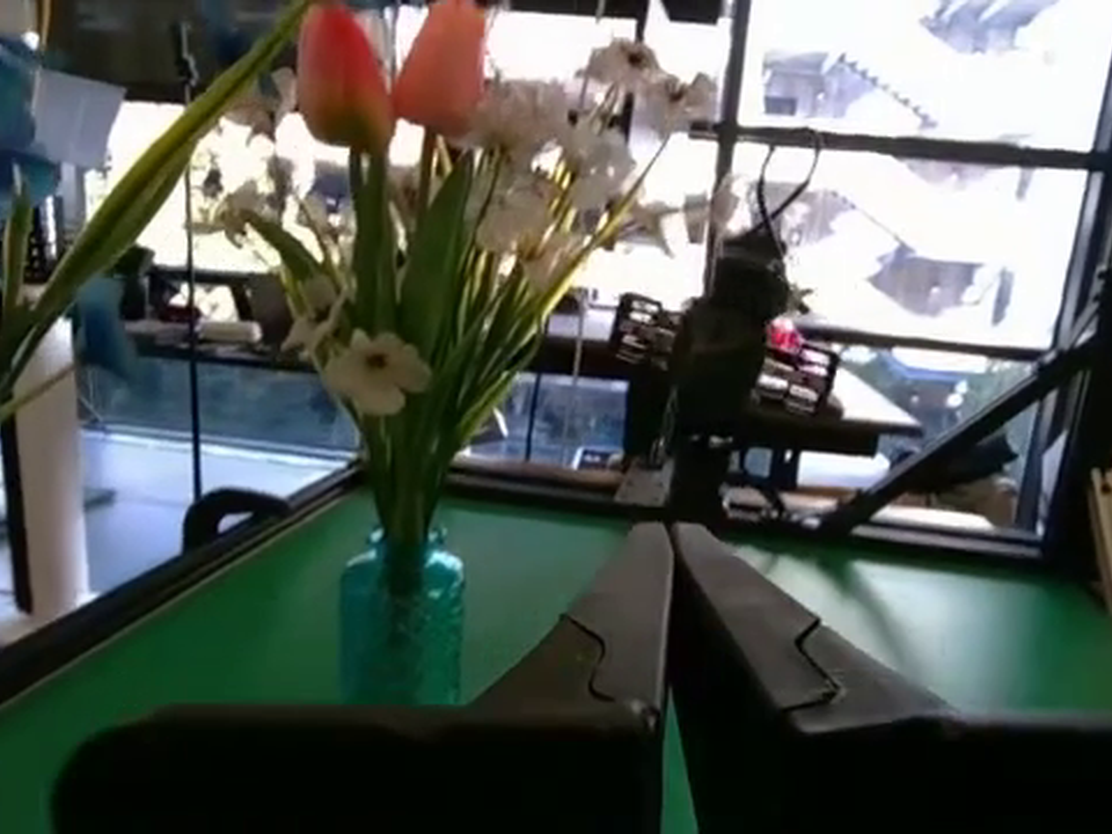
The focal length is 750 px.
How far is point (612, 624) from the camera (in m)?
0.072
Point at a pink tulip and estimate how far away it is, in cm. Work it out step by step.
Pixel: (439, 84)
Endpoints: (411, 50), (483, 76)
Apparent size = √((483 - 411)² + (76 - 50)²) = 77 px
True size ≈ 2.6 cm
Depth = focal length × true size / apparent size = 750 × 2.6 / 77 = 25.3 cm
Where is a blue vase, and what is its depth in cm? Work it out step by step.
Pixel: (401, 587)
Endpoints: (341, 618), (462, 618)
Apparent size = 462 - 341 = 121 px
True size ≈ 5.3 cm
Depth = focal length × true size / apparent size = 750 × 5.3 / 121 = 32.9 cm
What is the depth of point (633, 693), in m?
0.060
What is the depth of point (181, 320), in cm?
229.7
